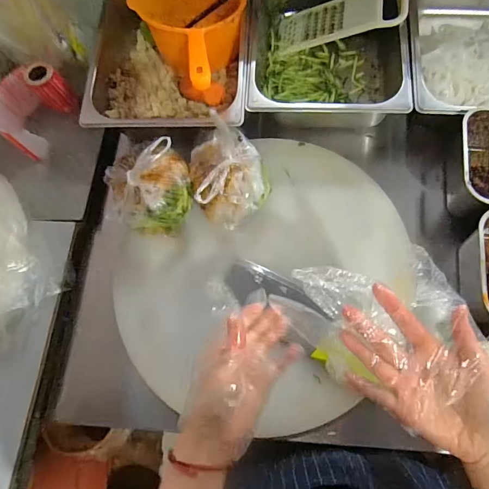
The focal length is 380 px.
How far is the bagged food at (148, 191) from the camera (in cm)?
59.4
